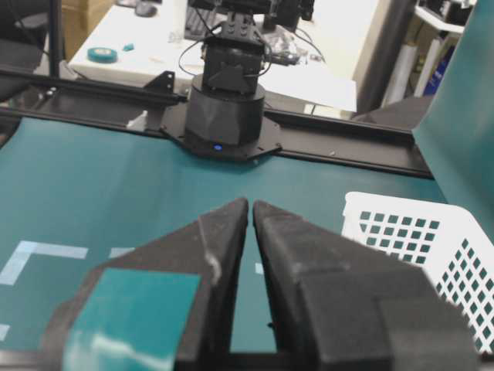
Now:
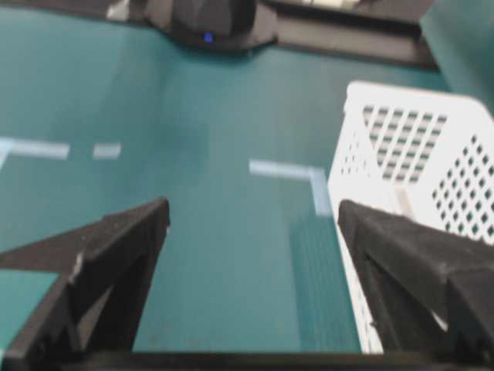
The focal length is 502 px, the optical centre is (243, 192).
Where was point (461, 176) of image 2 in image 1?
[456, 280]
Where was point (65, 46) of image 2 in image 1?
[87, 154]
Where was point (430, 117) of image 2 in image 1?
[423, 222]
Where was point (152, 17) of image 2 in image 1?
[167, 128]
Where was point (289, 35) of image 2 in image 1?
[291, 145]
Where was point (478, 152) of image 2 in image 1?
[469, 256]
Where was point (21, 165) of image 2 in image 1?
[42, 263]
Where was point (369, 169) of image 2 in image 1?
hidden
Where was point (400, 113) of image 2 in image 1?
[396, 218]
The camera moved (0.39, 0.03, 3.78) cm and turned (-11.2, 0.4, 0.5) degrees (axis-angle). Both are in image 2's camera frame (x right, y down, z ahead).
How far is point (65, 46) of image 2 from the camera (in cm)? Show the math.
Same point in image 1: (87, 154)
Lens distortion: small
With the camera's turn undone = (87, 154) rotated by (11.2, -0.4, -0.5) degrees = (77, 54)
Shift in x = 77 − 65 = 12 px
Pixels from centre = 77 − 243 = -166 px
Depth = (focal length × move right − pixels from centre × move ahead) ÷ shift = (502 × 0.39 − (-166) × 3.78) ÷ 12 = (195.78 − (-627.48)) ÷ 12 = 823.26 ÷ 12 = 68.6 cm
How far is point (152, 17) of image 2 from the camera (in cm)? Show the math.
Same point in image 1: (167, 128)
Lens distortion: small
With the camera's turn undone = (167, 128) rotated by (11.2, -0.4, -0.5) degrees = (159, 25)
Shift in y = 25 − 17 = 8 px, too small to triangulate
Depth ≈ 75.7 cm
